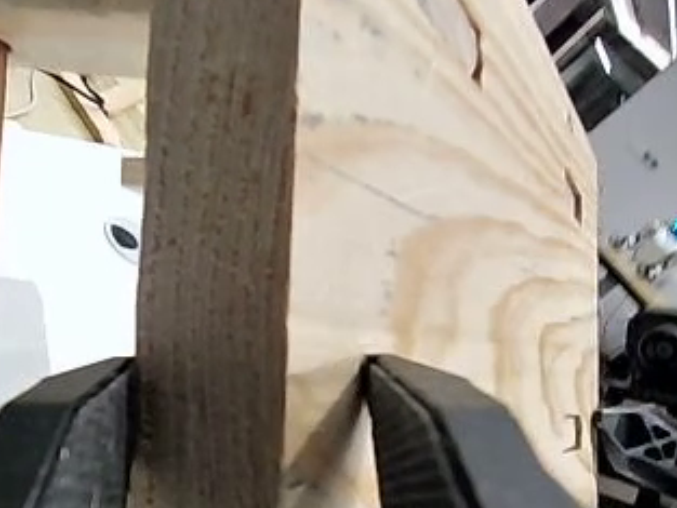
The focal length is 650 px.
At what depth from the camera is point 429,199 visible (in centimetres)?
13.0

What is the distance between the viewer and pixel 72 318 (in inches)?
16.72

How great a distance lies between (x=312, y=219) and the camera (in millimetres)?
92

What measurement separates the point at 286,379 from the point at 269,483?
0.048 ft

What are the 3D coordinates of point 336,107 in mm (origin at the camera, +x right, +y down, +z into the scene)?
(-1, -21, 100)

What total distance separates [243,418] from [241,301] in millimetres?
16

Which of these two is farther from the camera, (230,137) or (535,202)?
(535,202)

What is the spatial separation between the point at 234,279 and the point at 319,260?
0.040 ft

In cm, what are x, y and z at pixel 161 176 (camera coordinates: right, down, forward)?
(-2.7, -1.2, 9.8)

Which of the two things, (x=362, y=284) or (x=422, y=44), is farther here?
(x=422, y=44)

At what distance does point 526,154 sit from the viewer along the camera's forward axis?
0.196 meters

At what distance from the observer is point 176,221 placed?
96mm

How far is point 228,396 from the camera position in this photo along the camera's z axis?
0.285ft

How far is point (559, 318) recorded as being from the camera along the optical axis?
0.233 m

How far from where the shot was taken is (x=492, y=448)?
0.067 meters

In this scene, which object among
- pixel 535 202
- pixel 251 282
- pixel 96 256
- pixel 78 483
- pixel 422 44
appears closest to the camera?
pixel 78 483

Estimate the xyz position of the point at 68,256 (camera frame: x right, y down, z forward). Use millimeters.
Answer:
(-199, 0, 469)

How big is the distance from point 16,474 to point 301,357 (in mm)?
40

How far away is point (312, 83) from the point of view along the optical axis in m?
0.094

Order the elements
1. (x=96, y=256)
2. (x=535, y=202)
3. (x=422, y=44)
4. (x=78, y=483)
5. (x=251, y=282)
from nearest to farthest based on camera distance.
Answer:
(x=78, y=483)
(x=251, y=282)
(x=422, y=44)
(x=535, y=202)
(x=96, y=256)

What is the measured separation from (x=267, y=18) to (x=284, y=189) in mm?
24

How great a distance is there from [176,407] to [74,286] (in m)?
0.397

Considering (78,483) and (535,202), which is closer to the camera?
(78,483)
